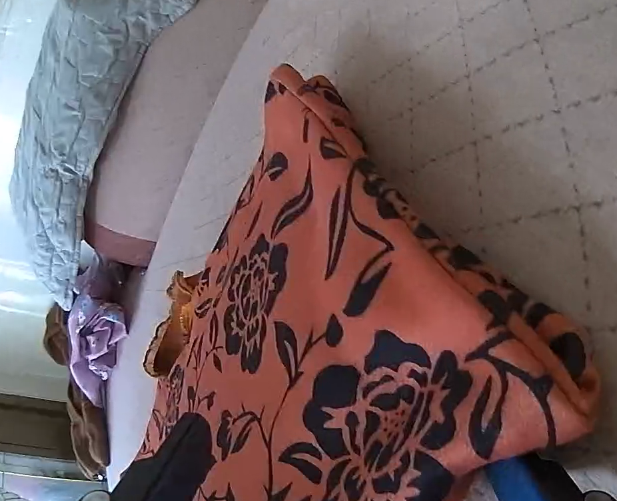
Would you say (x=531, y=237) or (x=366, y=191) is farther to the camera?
(x=366, y=191)

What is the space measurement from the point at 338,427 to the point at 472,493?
0.167ft

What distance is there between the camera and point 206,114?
60.7 cm

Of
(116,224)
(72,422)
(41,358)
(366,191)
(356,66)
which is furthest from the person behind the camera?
(41,358)

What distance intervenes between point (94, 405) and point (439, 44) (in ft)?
3.170

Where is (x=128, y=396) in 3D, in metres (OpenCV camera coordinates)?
(-0.323, 0.246, 0.645)

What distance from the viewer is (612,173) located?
0.098 meters

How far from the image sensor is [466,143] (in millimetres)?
153

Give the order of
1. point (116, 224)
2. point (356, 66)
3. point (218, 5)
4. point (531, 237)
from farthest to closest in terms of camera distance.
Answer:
1. point (116, 224)
2. point (218, 5)
3. point (356, 66)
4. point (531, 237)

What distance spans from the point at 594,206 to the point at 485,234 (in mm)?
42

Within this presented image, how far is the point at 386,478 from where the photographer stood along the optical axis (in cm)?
9.7

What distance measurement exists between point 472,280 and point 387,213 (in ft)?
0.130

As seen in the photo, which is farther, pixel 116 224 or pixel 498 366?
pixel 116 224

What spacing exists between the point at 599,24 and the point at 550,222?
0.270 ft

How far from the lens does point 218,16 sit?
523 mm

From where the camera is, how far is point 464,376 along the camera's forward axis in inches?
3.49

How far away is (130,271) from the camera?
82.9 cm

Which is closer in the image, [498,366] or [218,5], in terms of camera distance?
[498,366]

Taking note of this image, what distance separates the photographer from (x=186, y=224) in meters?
0.511

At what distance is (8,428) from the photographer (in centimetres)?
103.5

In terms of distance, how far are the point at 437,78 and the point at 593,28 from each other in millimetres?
80

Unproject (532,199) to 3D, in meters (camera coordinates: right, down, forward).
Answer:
(0.074, -0.019, 0.122)

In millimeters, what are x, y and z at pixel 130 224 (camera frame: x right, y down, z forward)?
(-318, -53, 689)
